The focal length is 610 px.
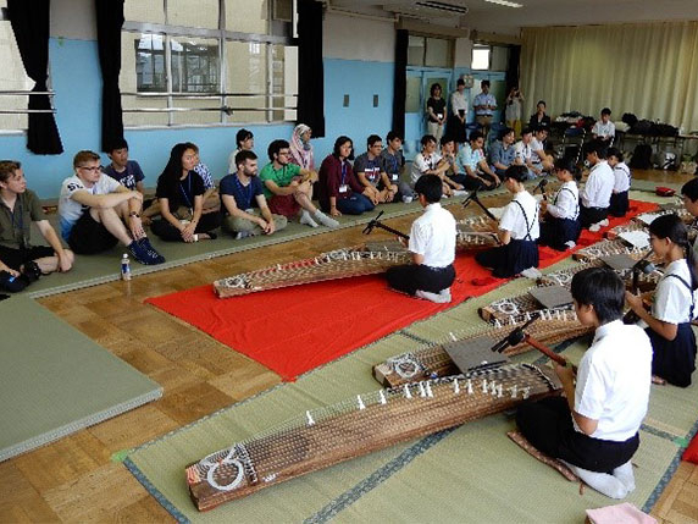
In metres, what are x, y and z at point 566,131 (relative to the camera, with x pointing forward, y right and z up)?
(12.25, 4.42, 2.65)

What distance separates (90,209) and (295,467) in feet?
11.5

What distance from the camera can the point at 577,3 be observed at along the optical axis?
36.4 feet

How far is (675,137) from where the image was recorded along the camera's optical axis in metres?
11.4

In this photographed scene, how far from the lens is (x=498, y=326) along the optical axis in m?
3.63

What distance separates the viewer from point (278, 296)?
171 inches

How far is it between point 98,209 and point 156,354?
6.50 ft

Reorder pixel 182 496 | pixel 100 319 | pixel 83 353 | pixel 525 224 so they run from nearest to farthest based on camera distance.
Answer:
1. pixel 182 496
2. pixel 83 353
3. pixel 100 319
4. pixel 525 224

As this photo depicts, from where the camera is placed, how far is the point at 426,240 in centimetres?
417

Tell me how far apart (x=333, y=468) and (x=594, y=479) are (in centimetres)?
104

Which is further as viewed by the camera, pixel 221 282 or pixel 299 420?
pixel 221 282

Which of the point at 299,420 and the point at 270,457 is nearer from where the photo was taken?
the point at 270,457

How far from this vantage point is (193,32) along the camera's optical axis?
307 inches

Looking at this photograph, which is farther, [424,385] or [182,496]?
[424,385]

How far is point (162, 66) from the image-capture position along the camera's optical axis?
8.03 m

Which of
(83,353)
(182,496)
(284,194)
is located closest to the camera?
(182,496)

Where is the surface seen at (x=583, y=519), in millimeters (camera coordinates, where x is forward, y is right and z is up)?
(2217, 863, -946)

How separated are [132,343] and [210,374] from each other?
0.64 metres

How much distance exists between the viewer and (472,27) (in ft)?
40.9

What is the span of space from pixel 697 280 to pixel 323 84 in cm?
737

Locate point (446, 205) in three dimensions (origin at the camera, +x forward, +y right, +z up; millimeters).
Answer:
(7512, 1202, 695)

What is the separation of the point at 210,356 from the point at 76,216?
230 cm

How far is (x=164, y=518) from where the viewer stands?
2.21m
